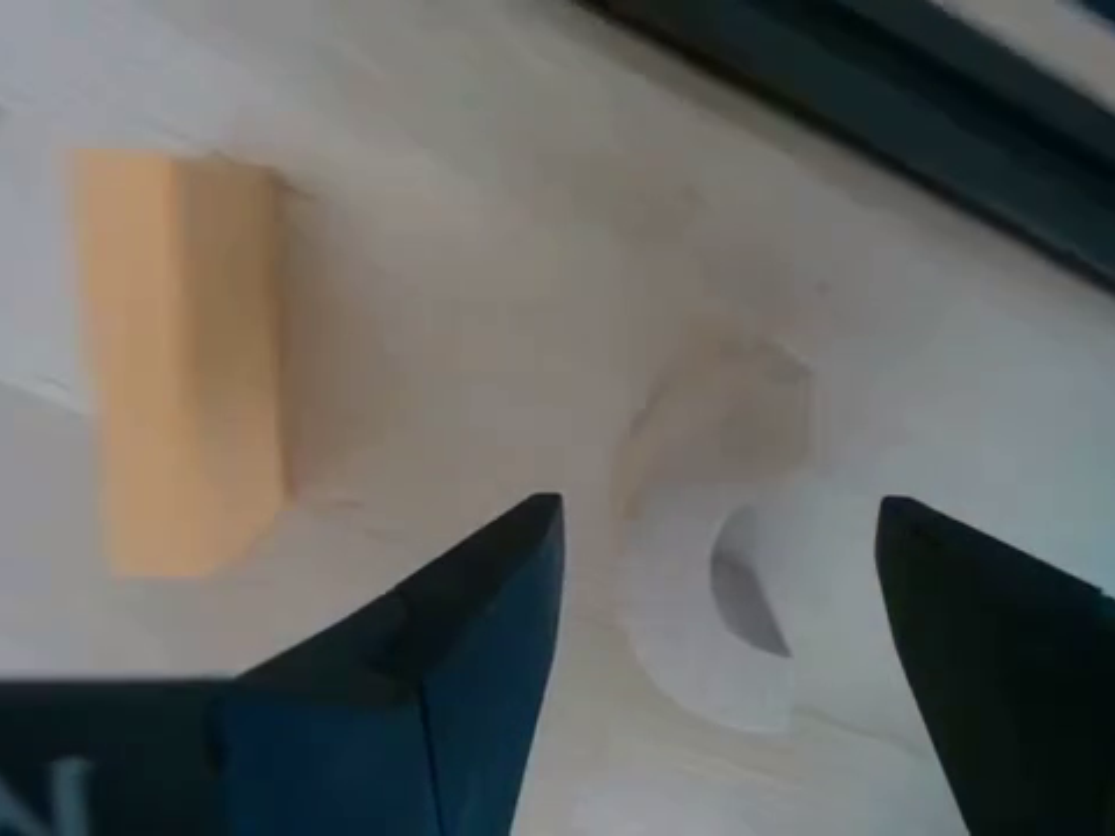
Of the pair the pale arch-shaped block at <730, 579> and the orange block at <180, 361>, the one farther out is the pale arch-shaped block.
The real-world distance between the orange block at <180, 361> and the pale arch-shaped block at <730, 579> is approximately 10.1 cm.
